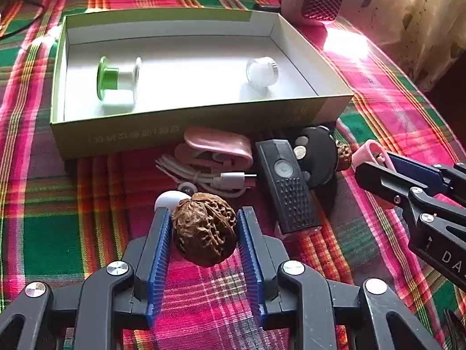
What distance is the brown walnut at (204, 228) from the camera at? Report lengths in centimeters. It's roughly 10.2 cm from the lens.
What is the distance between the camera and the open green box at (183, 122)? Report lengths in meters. 0.177 m.
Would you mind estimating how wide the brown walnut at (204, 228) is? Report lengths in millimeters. I'd estimate 25 mm.
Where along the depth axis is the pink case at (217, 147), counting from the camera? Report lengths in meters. Somewhere near 0.169 m.
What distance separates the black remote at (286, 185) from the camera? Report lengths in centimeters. 16.1 cm from the camera.
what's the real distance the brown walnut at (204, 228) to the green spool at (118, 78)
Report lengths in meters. Close to 0.136 m.
